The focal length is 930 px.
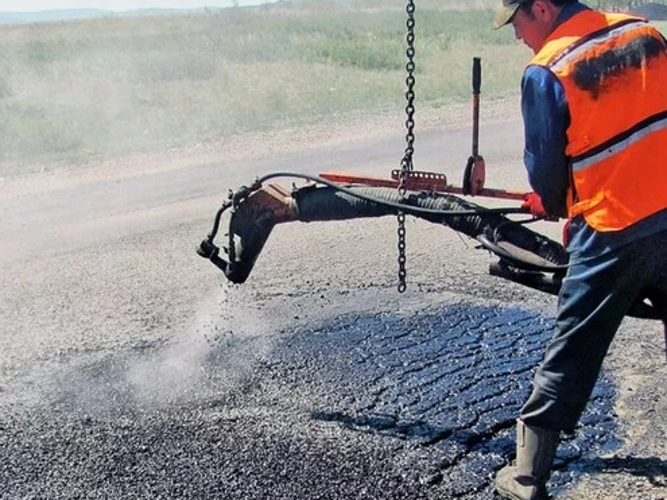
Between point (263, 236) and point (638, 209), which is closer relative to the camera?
point (638, 209)

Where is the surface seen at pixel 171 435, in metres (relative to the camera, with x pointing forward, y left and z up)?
(4.10, 0.71, -0.81)

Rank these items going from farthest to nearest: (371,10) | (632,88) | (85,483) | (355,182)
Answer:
(371,10)
(355,182)
(85,483)
(632,88)

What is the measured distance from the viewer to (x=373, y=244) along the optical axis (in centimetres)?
719

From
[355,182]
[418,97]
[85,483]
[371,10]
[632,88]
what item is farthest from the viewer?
[371,10]

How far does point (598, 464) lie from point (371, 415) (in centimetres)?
103

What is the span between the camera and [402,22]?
143 ft

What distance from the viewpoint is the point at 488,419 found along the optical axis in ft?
13.8

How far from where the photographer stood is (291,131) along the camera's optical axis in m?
13.8

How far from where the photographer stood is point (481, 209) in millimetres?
4010

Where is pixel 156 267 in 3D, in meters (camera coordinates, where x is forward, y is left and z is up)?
(6.89, 1.30, -0.13)

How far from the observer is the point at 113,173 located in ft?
36.2

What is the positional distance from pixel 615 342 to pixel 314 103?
13.1 metres

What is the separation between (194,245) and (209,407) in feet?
10.3

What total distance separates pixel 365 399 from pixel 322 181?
3.47 feet

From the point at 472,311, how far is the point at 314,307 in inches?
38.5

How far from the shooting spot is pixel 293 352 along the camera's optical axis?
16.7 feet

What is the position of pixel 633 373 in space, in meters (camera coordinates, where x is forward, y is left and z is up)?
(4.64, -1.49, -0.62)

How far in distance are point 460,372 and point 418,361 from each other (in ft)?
0.84

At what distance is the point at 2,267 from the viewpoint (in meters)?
7.01

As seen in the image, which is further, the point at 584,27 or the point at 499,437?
the point at 499,437

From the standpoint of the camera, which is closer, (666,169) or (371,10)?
(666,169)

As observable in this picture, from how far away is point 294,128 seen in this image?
1409cm
